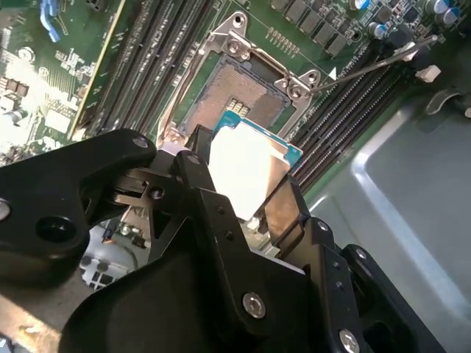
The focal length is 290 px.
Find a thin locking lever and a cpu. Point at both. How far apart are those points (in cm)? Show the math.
Thin locking lever: pixel (375, 65), depth ≈ 15.9 cm
Cpu: pixel (246, 173), depth ≈ 14.5 cm
Difference in the image plane ≈ 9.3 cm
Depth difference = 15.9 - 14.5 = 1.4 cm
Straight-line distance = √(difference in the image plane² + depth difference²) = √(9.3² + 1.4²) = 9.4 cm
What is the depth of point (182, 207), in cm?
9.6
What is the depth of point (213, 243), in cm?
7.4
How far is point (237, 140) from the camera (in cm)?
13.7
